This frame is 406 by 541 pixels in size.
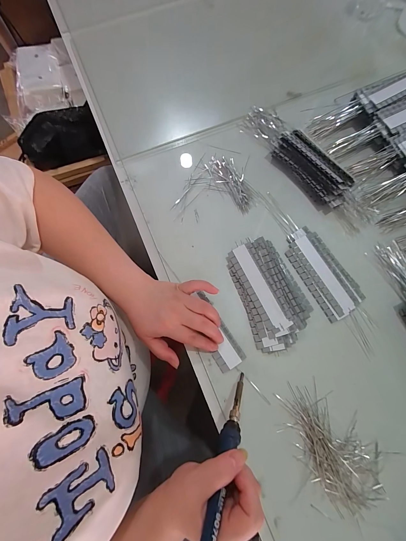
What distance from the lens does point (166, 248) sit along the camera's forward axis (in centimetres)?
40.5

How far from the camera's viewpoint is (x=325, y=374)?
0.347m

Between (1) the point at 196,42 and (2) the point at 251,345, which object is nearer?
(2) the point at 251,345

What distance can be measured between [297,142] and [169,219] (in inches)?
9.72

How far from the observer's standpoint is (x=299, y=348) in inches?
14.06

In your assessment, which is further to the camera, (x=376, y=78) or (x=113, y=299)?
(x=376, y=78)

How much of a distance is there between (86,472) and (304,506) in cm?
27.3

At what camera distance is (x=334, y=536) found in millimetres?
299

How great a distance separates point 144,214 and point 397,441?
48.7cm

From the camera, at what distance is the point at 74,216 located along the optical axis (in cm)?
33.8

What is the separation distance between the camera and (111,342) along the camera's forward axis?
282 mm

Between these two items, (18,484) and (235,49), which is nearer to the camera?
(18,484)

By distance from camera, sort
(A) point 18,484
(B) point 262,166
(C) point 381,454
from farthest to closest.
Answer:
1. (B) point 262,166
2. (C) point 381,454
3. (A) point 18,484

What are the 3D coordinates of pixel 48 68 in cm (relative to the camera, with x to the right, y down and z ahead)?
(-45.7, -59.6, 72.6)

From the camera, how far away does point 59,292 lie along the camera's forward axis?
0.247 m

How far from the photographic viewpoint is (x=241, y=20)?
0.622 metres

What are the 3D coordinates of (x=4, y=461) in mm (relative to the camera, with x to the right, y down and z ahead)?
(-145, 139, 180)

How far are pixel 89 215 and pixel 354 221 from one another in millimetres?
418

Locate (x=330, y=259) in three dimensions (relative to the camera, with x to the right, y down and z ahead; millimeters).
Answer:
(202, -18, 389)

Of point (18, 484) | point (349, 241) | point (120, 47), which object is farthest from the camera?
point (120, 47)

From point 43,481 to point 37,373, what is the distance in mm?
81

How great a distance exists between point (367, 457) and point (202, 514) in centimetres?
23.5

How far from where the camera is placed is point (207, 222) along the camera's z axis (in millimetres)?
412
